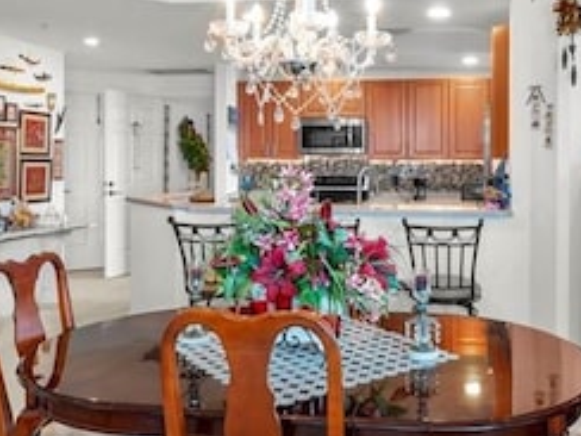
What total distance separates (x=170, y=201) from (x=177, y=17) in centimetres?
137

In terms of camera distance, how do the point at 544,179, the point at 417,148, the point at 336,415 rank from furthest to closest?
the point at 417,148 → the point at 544,179 → the point at 336,415

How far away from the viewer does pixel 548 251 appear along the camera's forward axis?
13.7ft

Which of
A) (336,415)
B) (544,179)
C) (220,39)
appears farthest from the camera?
(544,179)

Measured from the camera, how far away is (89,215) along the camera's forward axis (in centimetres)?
820

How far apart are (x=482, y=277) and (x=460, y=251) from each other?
237 millimetres

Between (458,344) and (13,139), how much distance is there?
491cm

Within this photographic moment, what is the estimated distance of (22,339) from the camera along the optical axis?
2411 millimetres

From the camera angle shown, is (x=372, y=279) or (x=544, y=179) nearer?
(x=372, y=279)

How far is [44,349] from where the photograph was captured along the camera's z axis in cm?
244

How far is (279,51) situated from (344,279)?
1584mm

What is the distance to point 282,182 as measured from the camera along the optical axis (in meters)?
2.29

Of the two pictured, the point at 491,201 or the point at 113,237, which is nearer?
the point at 491,201

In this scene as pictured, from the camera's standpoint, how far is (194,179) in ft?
28.0

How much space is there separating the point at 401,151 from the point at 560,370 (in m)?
5.42

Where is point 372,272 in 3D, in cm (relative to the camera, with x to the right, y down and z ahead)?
(28, 17, 222)

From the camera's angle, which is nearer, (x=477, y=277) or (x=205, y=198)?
(x=477, y=277)

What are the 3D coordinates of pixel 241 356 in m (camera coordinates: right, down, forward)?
(-0.10, 0.31, 1.61)

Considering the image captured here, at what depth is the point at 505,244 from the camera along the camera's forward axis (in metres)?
4.29

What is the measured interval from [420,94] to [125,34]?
3.17 metres

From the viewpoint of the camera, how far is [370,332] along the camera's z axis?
2.49 m

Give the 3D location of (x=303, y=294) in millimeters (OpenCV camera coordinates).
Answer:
(54, 235, 2184)

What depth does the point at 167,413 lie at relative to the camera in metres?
1.71
